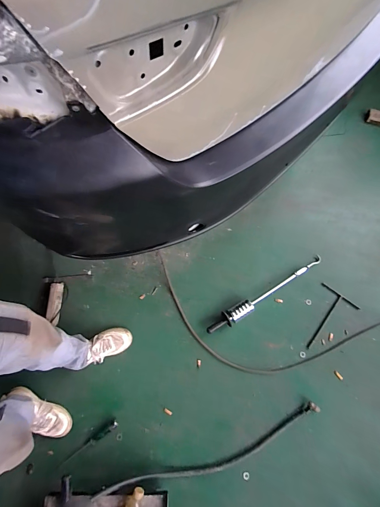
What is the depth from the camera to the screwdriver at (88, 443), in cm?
98.8
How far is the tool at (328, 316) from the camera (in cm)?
116.7
